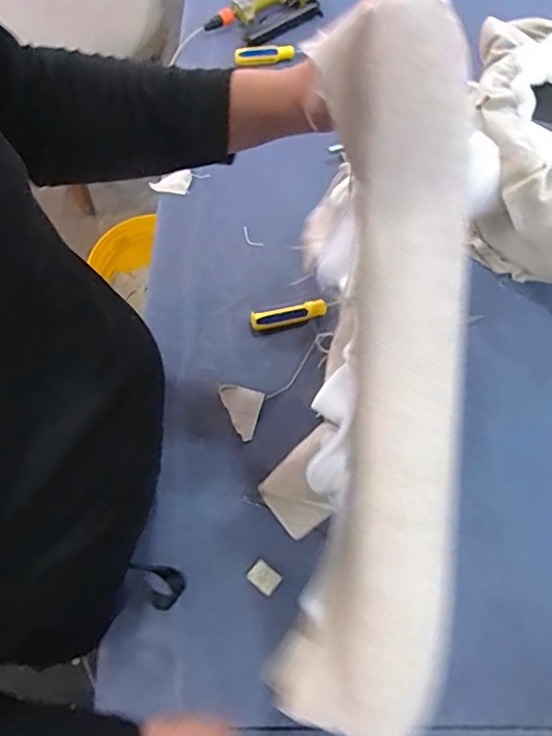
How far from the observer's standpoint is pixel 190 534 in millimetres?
693

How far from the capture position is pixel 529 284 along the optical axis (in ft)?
2.845

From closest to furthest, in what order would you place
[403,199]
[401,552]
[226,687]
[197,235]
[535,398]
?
1. [403,199]
2. [401,552]
3. [226,687]
4. [535,398]
5. [197,235]

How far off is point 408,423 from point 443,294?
3.08 inches

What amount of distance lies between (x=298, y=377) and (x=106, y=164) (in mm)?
423

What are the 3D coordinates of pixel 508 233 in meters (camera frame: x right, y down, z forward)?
(0.352, -0.205, 0.824)

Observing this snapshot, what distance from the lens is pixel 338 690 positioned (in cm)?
36.7

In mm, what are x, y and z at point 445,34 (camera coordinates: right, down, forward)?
(93, -182, 291)

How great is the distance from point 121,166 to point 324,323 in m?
0.433

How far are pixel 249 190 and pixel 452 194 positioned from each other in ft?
2.144

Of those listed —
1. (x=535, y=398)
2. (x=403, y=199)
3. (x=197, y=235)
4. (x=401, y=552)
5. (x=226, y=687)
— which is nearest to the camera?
(x=403, y=199)

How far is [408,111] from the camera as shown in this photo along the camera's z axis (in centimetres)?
29.8

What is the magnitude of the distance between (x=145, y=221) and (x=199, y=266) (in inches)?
22.90

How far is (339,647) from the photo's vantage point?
14.31 inches

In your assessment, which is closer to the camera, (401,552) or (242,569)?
(401,552)

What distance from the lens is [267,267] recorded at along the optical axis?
851mm

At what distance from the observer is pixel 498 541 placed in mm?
713

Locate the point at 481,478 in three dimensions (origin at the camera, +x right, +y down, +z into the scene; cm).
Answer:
(27.3, 14.5, 74.5)

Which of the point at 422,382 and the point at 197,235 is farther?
the point at 197,235

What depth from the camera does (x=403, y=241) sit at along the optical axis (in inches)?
12.09

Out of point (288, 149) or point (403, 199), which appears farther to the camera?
point (288, 149)

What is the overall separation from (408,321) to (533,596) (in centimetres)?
53.5

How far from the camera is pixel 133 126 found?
1.430 feet
